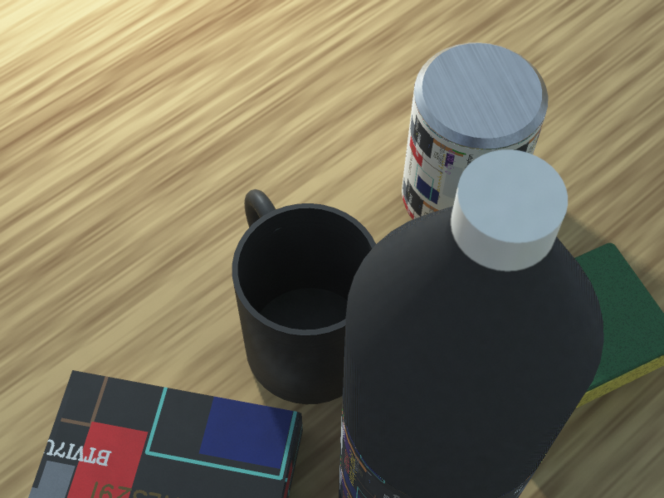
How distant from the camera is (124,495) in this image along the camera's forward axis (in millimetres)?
507

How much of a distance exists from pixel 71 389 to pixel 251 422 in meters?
0.100

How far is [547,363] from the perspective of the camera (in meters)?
0.302

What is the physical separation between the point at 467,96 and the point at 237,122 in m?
0.187

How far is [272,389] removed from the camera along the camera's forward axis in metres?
0.560

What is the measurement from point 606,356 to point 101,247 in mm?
311

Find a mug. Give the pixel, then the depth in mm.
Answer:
[298,292], 595 mm

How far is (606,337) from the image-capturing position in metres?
0.550

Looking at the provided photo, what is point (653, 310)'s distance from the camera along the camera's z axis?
1.833ft

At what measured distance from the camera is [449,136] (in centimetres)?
52.6

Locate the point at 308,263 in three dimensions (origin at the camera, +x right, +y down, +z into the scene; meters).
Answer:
(-0.014, 0.008, 0.569)

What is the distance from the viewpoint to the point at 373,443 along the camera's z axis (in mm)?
363

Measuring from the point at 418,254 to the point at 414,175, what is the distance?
0.939ft

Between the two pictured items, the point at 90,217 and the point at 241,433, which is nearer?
the point at 241,433

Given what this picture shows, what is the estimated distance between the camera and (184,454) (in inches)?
20.38

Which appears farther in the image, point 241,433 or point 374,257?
point 241,433

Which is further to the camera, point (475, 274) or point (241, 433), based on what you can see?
point (241, 433)

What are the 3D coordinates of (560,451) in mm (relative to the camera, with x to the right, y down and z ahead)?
(129, 114, 551)
